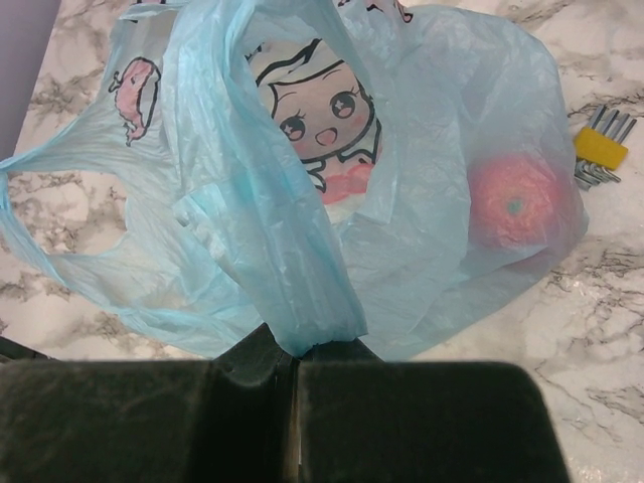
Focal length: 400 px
Need to know the nearer one: the spot at pixel <232, 255> or the spot at pixel <385, 340>.
The spot at pixel <232, 255> is closer.
Which is the more faraway one, the spot at pixel <36, 284> or the spot at pixel <269, 301>?
The spot at pixel <36, 284> is more distant.
Judging from the image, how far is the spot at pixel <470, 291> from the spot at pixel <269, 301>?
About 21.7 cm.
